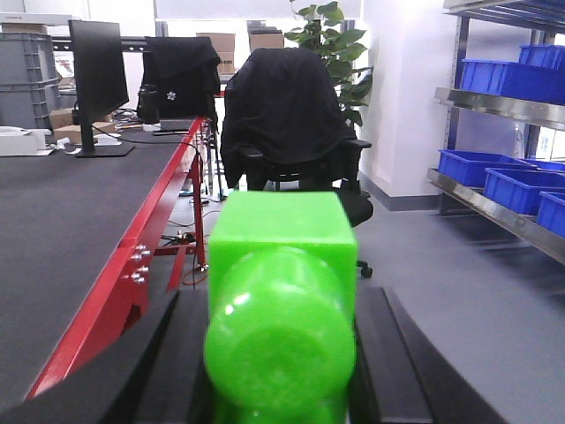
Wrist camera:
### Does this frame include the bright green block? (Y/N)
Y

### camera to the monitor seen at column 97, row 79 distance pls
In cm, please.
156

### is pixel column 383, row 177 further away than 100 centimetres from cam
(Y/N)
Y

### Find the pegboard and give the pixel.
not in view

